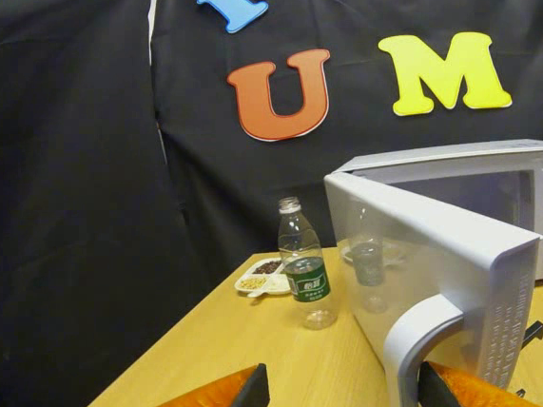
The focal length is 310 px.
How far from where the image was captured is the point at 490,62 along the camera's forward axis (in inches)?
23.93

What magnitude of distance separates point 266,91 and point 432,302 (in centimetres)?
83.2

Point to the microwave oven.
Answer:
(505, 195)

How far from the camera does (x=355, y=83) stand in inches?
29.76

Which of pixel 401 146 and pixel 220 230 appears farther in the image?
pixel 220 230

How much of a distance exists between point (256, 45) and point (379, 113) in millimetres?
449

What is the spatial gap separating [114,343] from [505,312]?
96.7cm

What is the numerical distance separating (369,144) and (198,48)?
66.5cm

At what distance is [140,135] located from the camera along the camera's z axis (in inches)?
34.06

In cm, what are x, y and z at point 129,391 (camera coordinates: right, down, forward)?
(-24.1, 29.9, 34.2)

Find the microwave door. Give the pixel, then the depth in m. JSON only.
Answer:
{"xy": [448, 271], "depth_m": 0.112}

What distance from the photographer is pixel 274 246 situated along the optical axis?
2.934ft

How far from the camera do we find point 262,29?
806 millimetres

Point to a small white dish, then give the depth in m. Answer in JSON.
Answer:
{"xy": [262, 278], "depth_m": 0.630}

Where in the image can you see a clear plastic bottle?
(307, 266)

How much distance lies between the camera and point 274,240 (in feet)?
2.908

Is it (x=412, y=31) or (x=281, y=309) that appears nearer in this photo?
(x=281, y=309)

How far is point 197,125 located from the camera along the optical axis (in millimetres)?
903

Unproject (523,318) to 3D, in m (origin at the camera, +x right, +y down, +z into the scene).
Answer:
(0.109, 0.056, 0.090)

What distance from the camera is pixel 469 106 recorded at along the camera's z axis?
657 millimetres

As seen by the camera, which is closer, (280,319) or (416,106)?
(280,319)
